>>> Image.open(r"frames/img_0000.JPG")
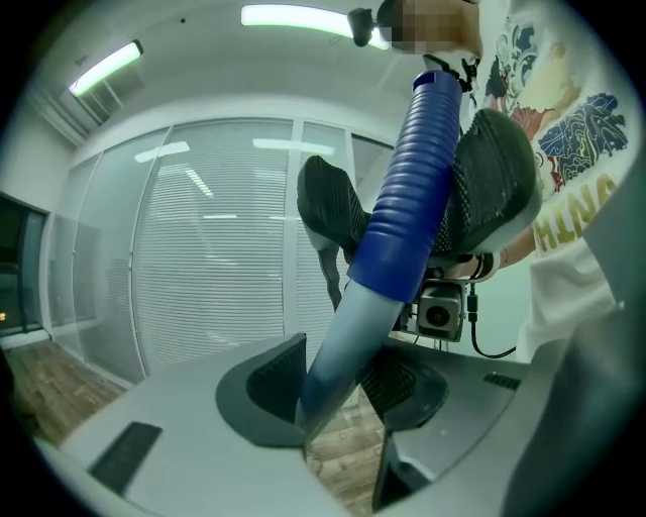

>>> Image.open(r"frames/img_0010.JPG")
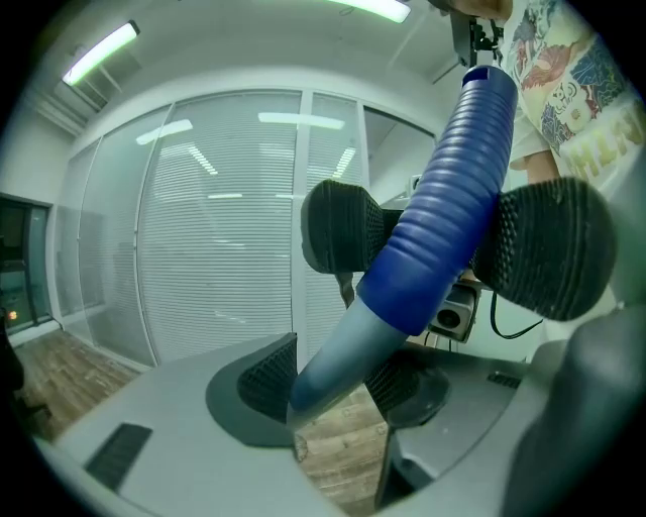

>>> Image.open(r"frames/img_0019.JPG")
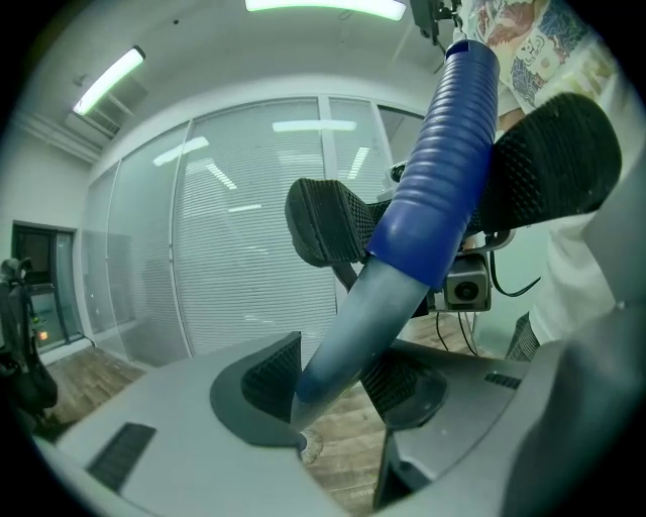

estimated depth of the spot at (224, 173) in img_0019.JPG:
37.2 inches
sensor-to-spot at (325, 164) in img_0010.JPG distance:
39.8 inches
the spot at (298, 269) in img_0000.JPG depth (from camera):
40.3 inches
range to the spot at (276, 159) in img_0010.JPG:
36.7 inches
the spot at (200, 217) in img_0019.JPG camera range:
36.4 inches
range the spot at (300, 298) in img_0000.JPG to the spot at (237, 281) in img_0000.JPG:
17.0 inches
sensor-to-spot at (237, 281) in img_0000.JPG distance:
35.9 inches
